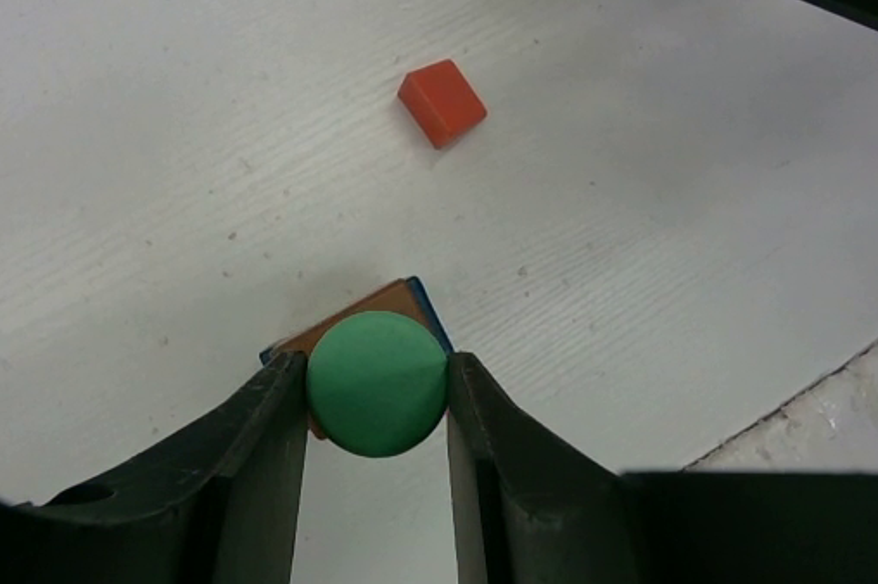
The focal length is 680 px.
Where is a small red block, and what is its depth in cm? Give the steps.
Location: (441, 101)
Edges: (419, 70), (463, 132)
Apparent span = √((463 − 419)² + (132 − 70)²) = 76 px
Physical span ≈ 3.0 cm
Distance from the camera = focal length × physical span / apparent span = 680 × 3.0 / 76 = 26.8 cm
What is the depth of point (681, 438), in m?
0.298
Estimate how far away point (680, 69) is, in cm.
30.2
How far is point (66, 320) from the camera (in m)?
0.262
